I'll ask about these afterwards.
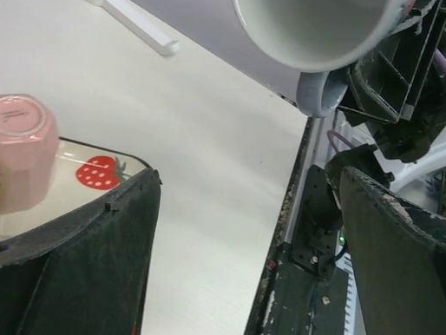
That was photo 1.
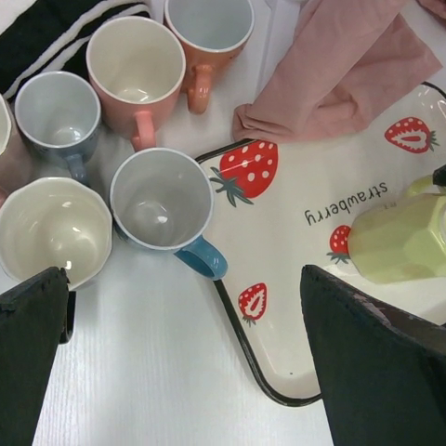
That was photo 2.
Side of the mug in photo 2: right.
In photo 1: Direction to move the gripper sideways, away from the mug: right.
